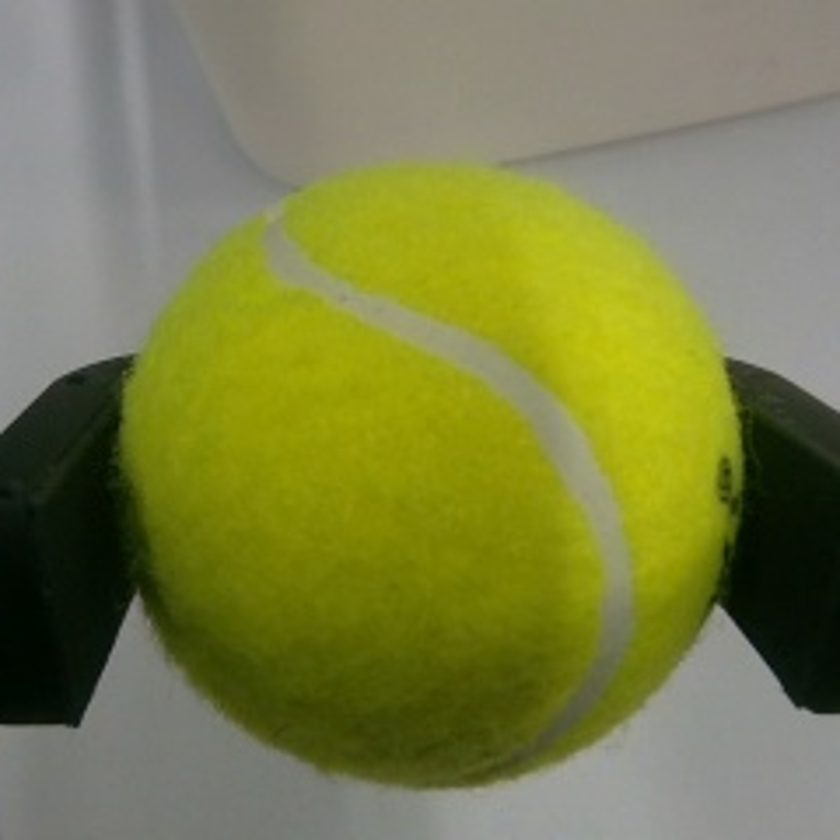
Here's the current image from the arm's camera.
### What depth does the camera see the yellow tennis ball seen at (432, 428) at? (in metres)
0.068 metres

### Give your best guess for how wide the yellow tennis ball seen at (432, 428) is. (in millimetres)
63 millimetres

